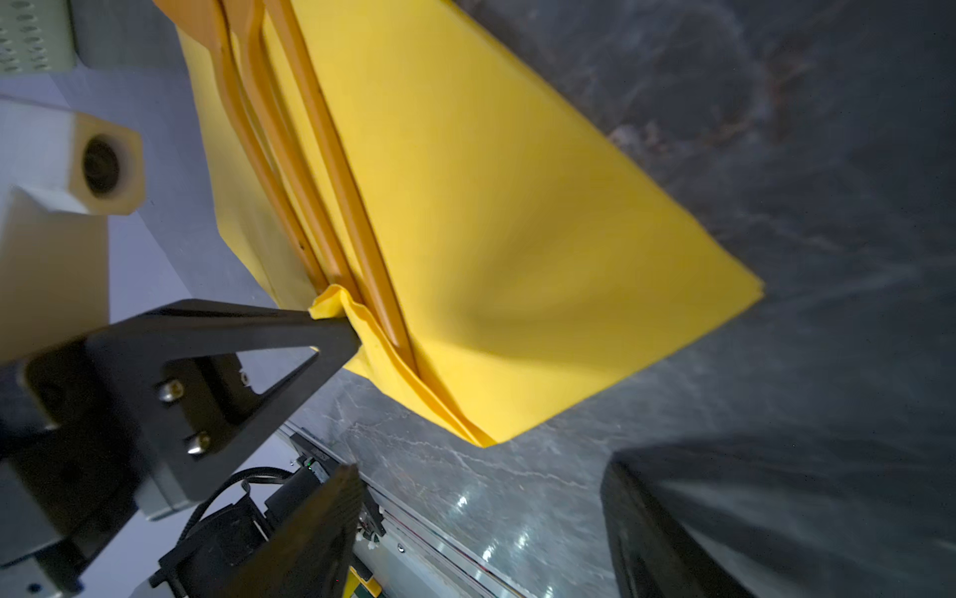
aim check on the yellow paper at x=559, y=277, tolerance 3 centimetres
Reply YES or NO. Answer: NO
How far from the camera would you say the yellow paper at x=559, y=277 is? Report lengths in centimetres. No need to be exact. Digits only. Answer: 8
